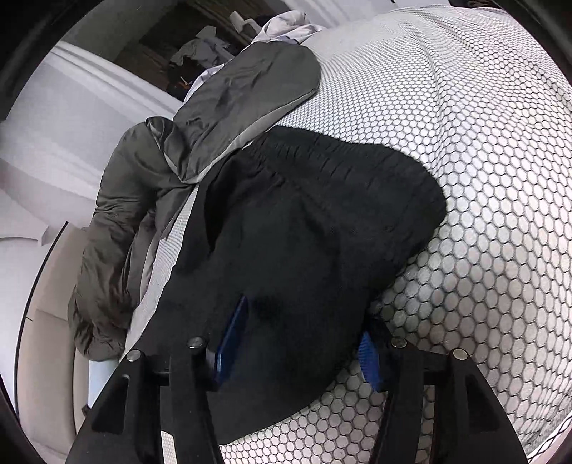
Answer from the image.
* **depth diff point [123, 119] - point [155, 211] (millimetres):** 303
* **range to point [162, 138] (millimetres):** 587
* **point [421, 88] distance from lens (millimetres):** 180
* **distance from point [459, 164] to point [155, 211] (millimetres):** 894
